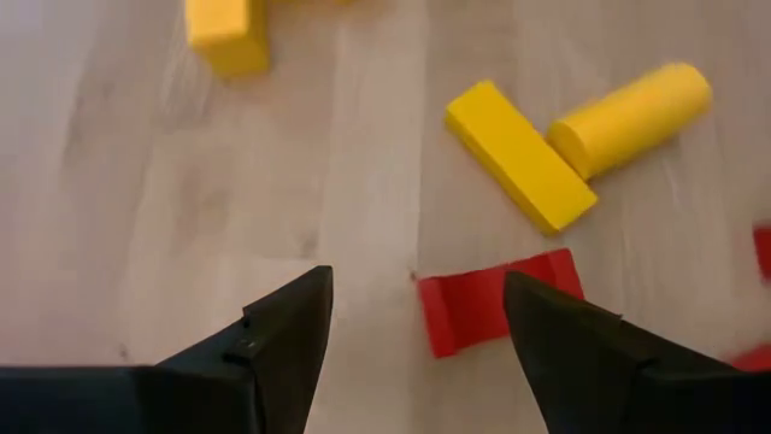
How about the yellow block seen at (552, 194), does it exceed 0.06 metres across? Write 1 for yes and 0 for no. 0
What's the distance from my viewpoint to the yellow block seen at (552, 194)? approximately 0.170 metres
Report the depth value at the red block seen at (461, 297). approximately 0.167 metres
